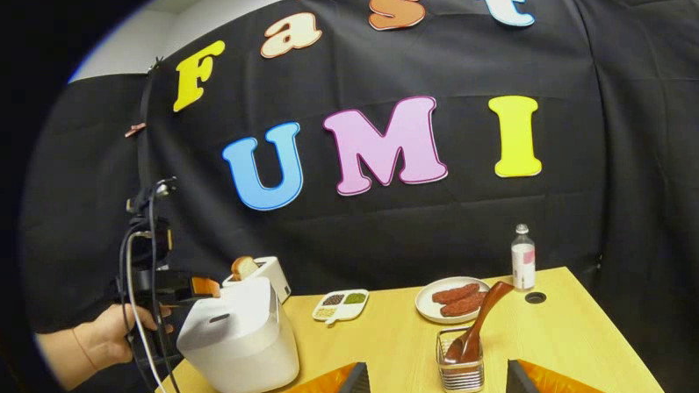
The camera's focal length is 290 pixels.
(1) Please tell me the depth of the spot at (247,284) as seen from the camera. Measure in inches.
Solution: 26.8 in
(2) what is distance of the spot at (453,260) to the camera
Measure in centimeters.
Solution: 86.1 cm
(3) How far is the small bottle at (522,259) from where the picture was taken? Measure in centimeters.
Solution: 56.4 cm
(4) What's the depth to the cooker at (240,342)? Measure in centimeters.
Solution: 42.2 cm
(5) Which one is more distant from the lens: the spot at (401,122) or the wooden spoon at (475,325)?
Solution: The spot at (401,122)
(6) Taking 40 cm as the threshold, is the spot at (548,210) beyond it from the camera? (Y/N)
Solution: Y
